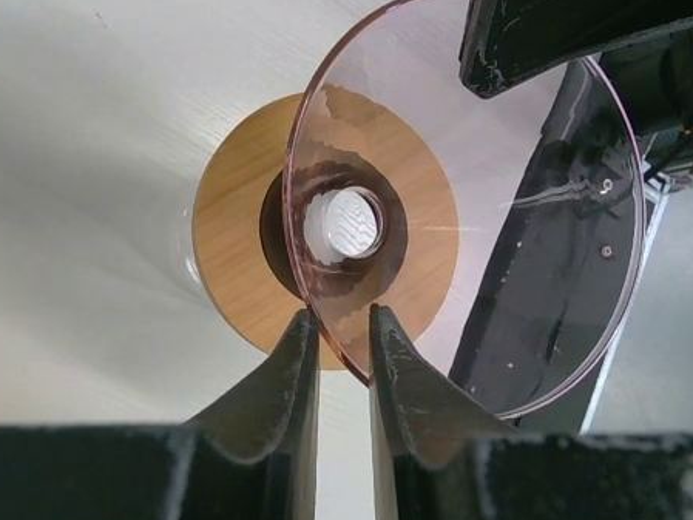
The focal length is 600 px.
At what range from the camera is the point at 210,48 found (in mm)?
387

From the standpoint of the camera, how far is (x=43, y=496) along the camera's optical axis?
3.2 centimetres

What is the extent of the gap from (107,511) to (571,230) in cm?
17.7

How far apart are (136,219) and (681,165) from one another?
47.3 centimetres

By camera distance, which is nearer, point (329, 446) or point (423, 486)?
point (423, 486)

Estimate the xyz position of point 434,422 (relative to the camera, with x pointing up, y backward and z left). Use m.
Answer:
(-0.021, -0.078, -0.011)

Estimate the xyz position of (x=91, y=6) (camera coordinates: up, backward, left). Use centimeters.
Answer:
(15.3, -36.0, 15.4)

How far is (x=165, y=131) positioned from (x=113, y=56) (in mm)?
54

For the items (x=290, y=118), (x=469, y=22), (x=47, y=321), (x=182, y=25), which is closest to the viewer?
(x=469, y=22)

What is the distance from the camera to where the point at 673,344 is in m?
0.529

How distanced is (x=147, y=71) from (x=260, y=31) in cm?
8.0

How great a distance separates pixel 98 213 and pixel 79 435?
0.348 meters

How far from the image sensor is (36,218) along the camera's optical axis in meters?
0.342

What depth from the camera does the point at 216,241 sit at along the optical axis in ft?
0.789

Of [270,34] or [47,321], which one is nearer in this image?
[47,321]

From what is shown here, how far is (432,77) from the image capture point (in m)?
0.181

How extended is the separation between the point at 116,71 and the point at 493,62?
268mm

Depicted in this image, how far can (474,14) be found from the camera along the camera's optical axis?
0.165 metres

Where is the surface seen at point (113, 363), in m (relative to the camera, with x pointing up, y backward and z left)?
(-0.060, -0.353, 0.135)

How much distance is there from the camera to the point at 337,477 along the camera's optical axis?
40.2 centimetres

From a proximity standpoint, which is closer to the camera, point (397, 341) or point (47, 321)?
point (397, 341)

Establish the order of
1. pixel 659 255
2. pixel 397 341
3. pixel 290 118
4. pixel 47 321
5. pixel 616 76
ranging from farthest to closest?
1. pixel 659 255
2. pixel 616 76
3. pixel 47 321
4. pixel 290 118
5. pixel 397 341

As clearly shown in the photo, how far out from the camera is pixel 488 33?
0.166 metres
